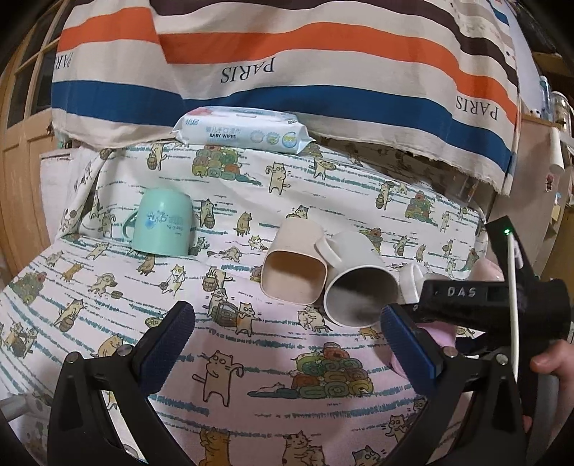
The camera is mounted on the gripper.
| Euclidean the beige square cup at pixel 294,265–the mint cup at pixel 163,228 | 0.180 m |
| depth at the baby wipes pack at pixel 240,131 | 0.293 m |
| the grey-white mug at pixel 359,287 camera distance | 0.280 m |
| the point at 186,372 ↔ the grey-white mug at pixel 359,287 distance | 0.230 m |
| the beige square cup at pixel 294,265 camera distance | 0.282 m |
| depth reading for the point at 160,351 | 0.069 m |
